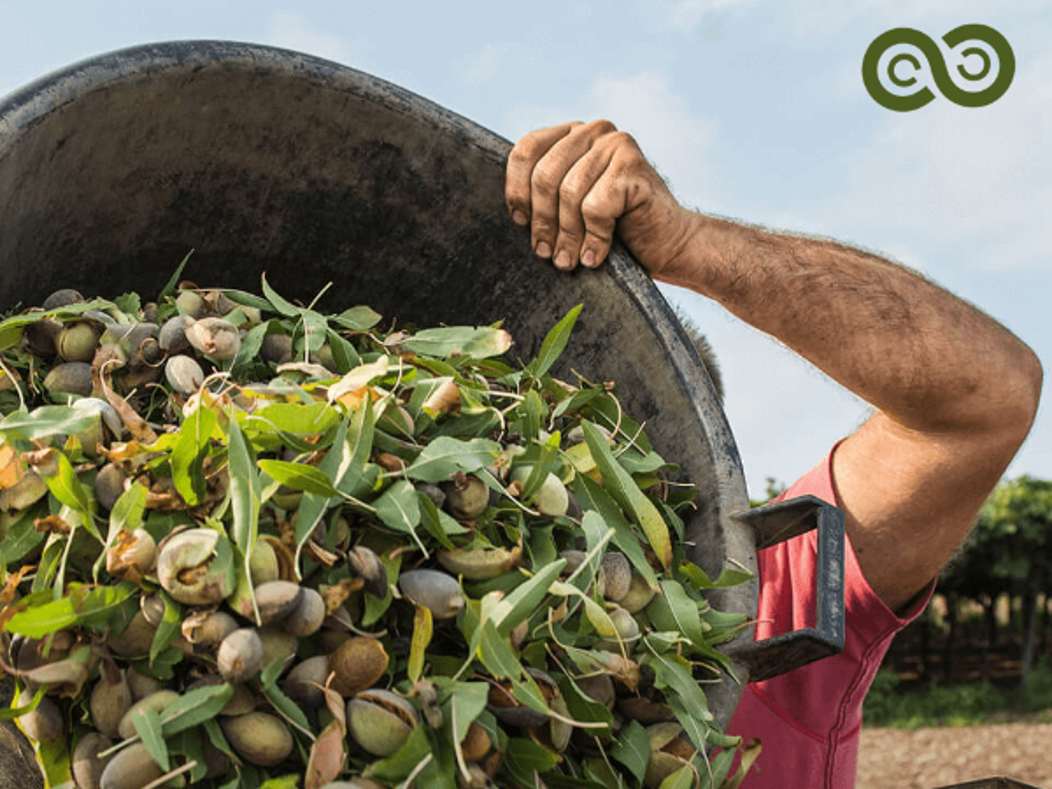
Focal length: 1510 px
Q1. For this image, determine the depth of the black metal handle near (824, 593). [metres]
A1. about 1.027 m

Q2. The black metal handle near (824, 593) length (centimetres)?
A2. about 12.0 cm

